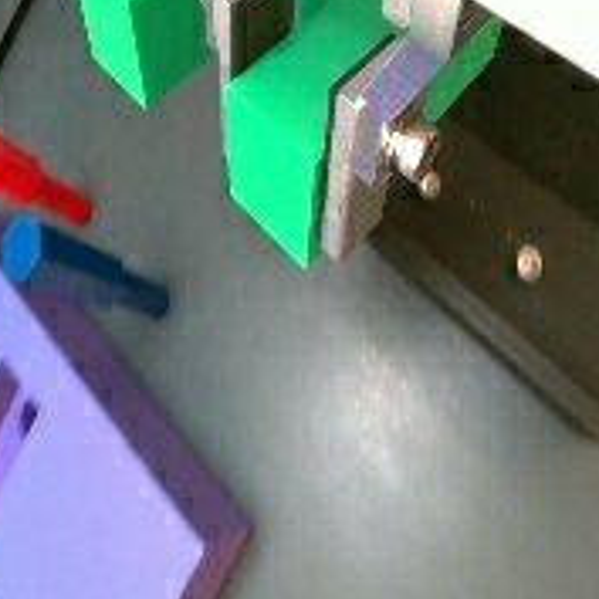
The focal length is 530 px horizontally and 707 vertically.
How far does the camera sit from pixel (116, 133)?
Answer:
32.3 cm.
what is distance of pixel (32, 367) to the camera
Answer:
25.4 cm.
In this picture, how far from the camera is pixel (417, 583)?
Answer:
23.9 cm.
What's the distance to pixel (353, 69) from the camera position?
Answer:
12.1 cm.
Say which is more distant from the camera: pixel (573, 411) or pixel (367, 526).
Answer:
Pixel (367, 526).
Along the viewing direction, how far away is pixel (255, 512)?
Answer:
26.6 cm.
Now find how far pixel (255, 512) is from pixel (573, 411).
Answer:
15.0 cm.
